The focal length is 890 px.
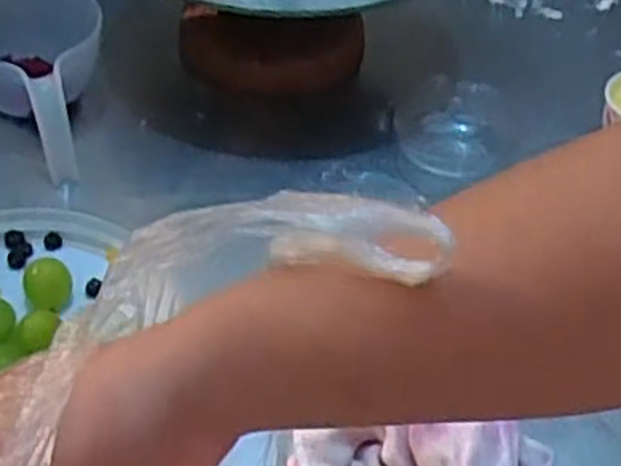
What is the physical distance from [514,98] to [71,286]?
1.292 ft

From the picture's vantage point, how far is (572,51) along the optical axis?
845mm

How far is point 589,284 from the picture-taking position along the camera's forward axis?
251 mm

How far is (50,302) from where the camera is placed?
0.58 meters

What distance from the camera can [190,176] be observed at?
0.68m

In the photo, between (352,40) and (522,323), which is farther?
(352,40)

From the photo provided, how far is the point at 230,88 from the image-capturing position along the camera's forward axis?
785 millimetres

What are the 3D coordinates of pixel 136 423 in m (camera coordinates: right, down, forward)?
(-0.058, 0.063, 0.296)

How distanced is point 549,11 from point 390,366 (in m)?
0.70

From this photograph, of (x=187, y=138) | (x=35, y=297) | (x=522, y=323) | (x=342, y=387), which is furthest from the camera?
(x=187, y=138)

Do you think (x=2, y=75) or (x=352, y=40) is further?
(x=352, y=40)

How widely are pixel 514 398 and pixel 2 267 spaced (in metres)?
0.40

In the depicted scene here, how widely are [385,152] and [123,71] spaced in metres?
0.24

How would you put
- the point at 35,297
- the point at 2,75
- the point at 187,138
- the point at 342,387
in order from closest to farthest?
the point at 342,387
the point at 35,297
the point at 2,75
the point at 187,138

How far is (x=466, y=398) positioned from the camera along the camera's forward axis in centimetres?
28.5

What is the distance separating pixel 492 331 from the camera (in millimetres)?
268

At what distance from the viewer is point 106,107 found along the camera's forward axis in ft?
2.35

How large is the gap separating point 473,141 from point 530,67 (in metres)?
0.13

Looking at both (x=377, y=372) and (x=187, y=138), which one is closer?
(x=377, y=372)

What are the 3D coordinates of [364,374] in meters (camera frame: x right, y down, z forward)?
(0.017, 0.045, 0.287)

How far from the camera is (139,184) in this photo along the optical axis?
2.200 ft

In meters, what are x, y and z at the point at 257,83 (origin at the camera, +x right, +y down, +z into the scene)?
(-0.046, -0.131, 0.780)

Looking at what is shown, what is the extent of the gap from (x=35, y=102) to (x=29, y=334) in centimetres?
19.8
